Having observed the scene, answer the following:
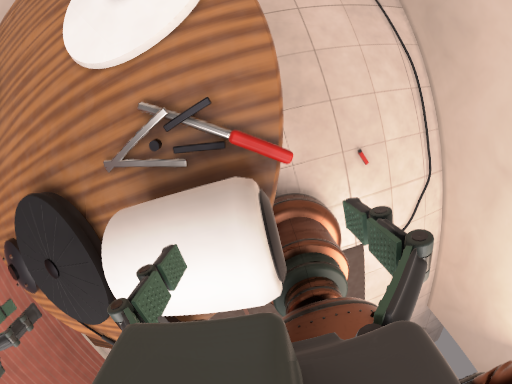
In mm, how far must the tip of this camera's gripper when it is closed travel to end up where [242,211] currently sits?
105

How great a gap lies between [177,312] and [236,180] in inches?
9.00

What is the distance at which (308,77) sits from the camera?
3.418 feet

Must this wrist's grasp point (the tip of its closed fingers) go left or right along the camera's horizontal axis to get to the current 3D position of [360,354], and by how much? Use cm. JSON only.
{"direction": "right", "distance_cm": 1.8}

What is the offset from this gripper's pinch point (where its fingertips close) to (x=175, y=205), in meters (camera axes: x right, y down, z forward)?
(-0.120, -0.017, 0.131)

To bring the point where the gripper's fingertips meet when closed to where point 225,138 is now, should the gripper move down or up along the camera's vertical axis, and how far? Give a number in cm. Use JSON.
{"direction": "up", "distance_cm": 13.9}

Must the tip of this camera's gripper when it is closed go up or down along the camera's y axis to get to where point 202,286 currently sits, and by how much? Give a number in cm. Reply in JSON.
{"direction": "down", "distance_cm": 8.6}

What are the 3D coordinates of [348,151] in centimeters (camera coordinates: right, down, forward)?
(52.5, -23.0, 114.3)

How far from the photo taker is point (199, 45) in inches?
14.62

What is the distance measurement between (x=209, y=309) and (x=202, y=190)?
0.587ft

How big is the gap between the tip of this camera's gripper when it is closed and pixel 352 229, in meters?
0.07

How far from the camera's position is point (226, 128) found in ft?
1.32

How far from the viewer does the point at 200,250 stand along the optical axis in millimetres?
256

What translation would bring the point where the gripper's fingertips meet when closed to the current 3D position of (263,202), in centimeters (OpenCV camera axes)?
(0.7, -2.1, 13.8)

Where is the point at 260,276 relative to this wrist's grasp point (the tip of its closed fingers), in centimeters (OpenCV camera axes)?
(0.2, 6.9, 8.9)

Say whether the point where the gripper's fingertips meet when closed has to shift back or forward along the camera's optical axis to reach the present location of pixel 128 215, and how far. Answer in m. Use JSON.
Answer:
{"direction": "forward", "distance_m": 0.144}

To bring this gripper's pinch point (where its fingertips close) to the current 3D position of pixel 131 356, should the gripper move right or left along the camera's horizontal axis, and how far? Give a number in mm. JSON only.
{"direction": "left", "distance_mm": 23}

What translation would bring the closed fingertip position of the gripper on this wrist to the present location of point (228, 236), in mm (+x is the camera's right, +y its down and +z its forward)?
(-37, 17, 88)

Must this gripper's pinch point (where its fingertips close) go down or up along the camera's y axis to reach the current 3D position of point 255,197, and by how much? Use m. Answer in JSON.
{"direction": "up", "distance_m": 0.029}

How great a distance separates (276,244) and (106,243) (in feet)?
0.87
